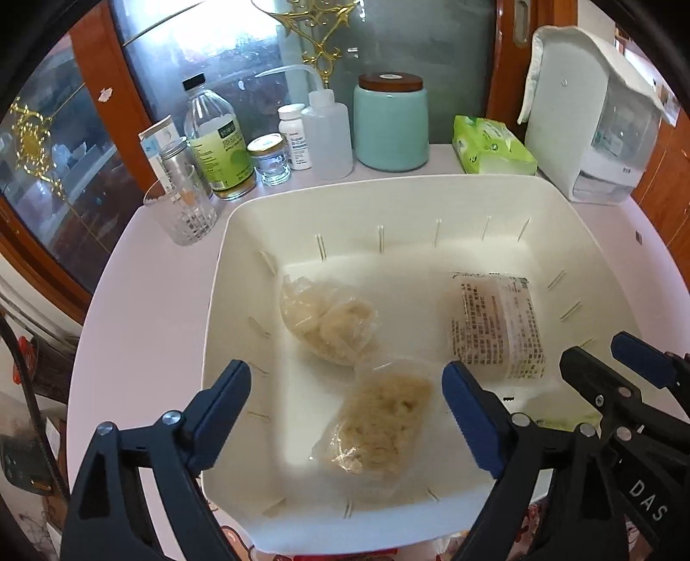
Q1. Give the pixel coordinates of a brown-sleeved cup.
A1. I can't spot any brown-sleeved cup.

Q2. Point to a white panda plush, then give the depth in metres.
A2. I can't see the white panda plush here.

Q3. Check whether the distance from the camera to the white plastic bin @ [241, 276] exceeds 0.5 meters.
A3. no

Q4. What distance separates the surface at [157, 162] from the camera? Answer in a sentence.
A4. That's 0.320 meters.

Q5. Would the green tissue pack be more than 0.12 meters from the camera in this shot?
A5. yes

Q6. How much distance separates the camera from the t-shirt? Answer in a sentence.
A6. I don't see the t-shirt anywhere in the frame.

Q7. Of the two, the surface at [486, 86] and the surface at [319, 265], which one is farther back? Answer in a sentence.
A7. I think the surface at [486, 86].

